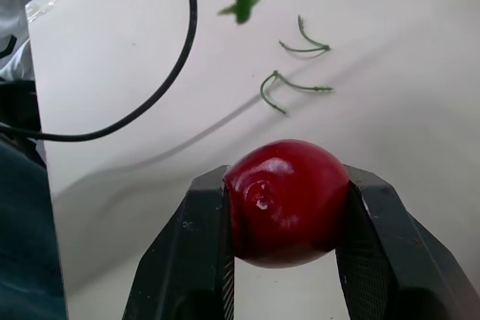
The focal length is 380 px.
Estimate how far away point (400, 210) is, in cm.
7.0
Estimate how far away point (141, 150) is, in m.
0.288
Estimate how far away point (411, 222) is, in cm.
6.7
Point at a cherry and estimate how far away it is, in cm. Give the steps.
Location: (287, 188)
Endpoints: (281, 141), (297, 264)
Size in pixels = sqrt((297 - 281)^2 + (264 - 141)^2) = 124 px
Physical size: about 2.7 cm
Distance = focal length * physical size / size in pixels = 380 * 2.7 / 124 = 8.3 cm
